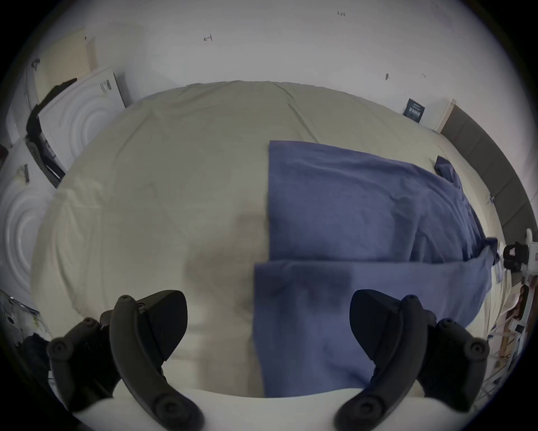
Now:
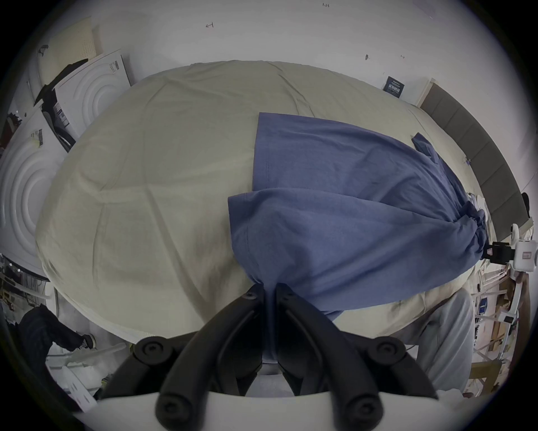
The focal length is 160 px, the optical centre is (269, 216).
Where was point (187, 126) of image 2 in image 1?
[151, 230]
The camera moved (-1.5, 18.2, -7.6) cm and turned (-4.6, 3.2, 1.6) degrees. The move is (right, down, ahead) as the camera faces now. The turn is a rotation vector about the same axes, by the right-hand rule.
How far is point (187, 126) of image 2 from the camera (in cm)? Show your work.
Same point in image 1: (151, 230)
Lens distortion: too large to triangulate
Depth by eye ≈ 25.0 cm
